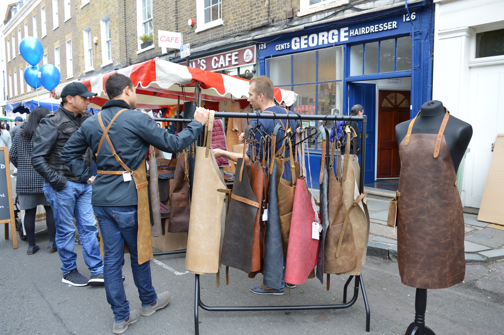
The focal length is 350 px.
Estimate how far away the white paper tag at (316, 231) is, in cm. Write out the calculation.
Endpoints: (317, 222), (316, 239)
Real span ~ 12.7 cm
Span in pixels = sqrt((317 - 316)**2 + (239 - 222)**2) = 17 px
Depth = focal length * real span / span in pixels = 350 * 12.7 / 17 = 261.5 cm
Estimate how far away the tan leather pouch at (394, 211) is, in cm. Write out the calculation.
Endpoints: (396, 191), (392, 227)
Real span ~ 25.5 cm
Span in pixels = sqrt((396 - 392)**2 + (227 - 191)**2) = 36 px
Depth = focal length * real span / span in pixels = 350 * 25.5 / 36 = 247.9 cm
